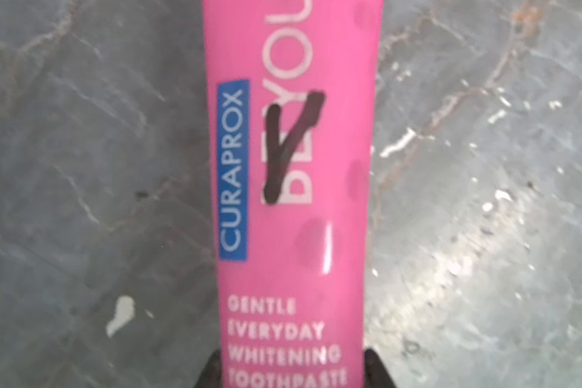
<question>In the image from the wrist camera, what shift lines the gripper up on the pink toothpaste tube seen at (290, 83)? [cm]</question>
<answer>left by 0.0cm / up by 6.1cm</answer>
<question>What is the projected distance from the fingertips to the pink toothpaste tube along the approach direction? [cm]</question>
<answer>1.2cm</answer>
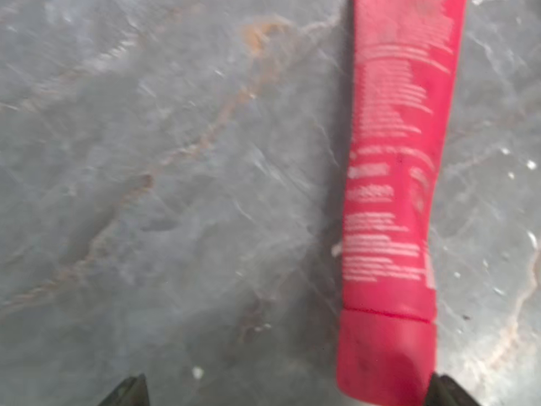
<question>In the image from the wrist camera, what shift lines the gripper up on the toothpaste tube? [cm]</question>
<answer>right by 3.4cm / up by 3.3cm</answer>
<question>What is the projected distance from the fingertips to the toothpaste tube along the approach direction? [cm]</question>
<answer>4.0cm</answer>
